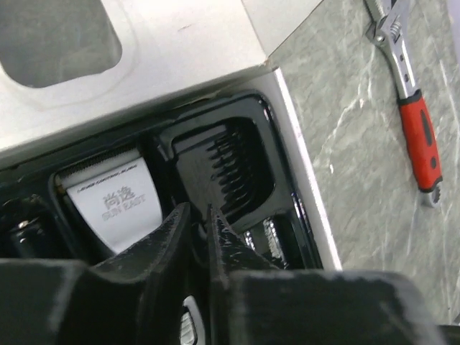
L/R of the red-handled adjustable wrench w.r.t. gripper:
right
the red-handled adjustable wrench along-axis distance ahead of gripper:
21 cm
